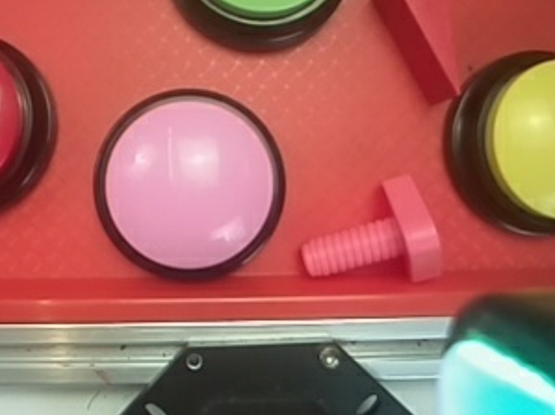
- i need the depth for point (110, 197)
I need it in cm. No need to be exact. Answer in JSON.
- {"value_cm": 26}
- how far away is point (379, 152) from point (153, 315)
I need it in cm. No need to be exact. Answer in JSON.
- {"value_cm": 13}
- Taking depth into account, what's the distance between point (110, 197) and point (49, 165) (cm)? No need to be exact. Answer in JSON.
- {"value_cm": 5}
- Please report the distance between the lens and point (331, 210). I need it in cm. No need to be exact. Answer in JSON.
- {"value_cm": 30}
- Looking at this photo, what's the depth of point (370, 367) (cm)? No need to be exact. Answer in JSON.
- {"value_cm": 29}
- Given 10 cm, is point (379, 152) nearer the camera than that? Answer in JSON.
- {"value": false}
